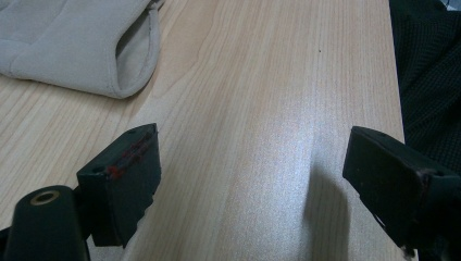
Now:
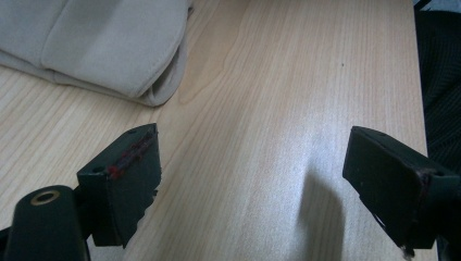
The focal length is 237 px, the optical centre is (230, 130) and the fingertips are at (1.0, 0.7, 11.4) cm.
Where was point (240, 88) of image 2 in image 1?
[216, 79]
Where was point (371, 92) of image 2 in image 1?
[348, 78]
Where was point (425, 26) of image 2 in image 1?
[399, 10]
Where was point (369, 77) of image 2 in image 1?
[346, 62]
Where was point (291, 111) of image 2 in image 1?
[269, 100]
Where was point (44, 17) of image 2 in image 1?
out of view
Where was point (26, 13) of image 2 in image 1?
out of view
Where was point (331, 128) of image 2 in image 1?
[309, 115]
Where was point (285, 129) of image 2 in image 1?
[263, 118]
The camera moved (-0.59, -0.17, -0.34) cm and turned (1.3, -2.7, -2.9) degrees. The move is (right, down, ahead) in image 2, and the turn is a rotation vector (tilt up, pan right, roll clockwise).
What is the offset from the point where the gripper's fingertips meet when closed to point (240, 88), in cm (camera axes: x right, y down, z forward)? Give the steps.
Match in image 1: (216, 79)
Lens distortion: small
Corrected for the turn = (216, 79) rotated by (-1.3, 2.7, 2.9) degrees = (230, 84)
Parallax in x = 230 - 240 = -10 px
Pixels from centre = 230 - 230 = 0 px
Depth = (focal length · move right - pixels from centre · move ahead) / parallax = (237 · (-0.59) - 0 · (-0.34)) / (-10) = (-139.83 - 0) / (-10) = -139.83 / (-10) = 14.0 cm
Right of the camera = (x - centre x) · depth / focal length = (240 - 230) · 14.0 / 237 = 0.6 cm
Down from the camera = (y - centre y) · depth / focal length = (88 - 130) · 14.0 / 237 = -2.5 cm
Offset = (right, down, depth) - fingertips = (0.6, -2.5, 14.0) - (1.0, 0.7, 11.4) = (-0.4, -3.2, 2.6) cm
Would closing now pinch that exact spot? no
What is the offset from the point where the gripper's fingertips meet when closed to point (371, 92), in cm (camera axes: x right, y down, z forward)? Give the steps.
Match in image 1: (348, 78)
Lens distortion: small
Corrected for the turn = (348, 78) rotated by (-1.3, 2.7, 2.9) degrees = (364, 89)
Parallax in x = 364 - 371 = -7 px, too small to triangulate
Depth ≈ 13.6 cm
Right of the camera = (x - centre x) · depth / focal length = (371 - 230) · 13.6 / 237 = 8.1 cm
Down from the camera = (y - centre y) · depth / focal length = (92 - 130) · 13.6 / 237 = -2.2 cm
Offset = (right, down, depth) - fingertips = (8.1, -2.2, 13.6) - (1.0, 0.7, 11.4) = (7.1, -2.9, 2.2) cm
Would closing now pinch that exact spot? no
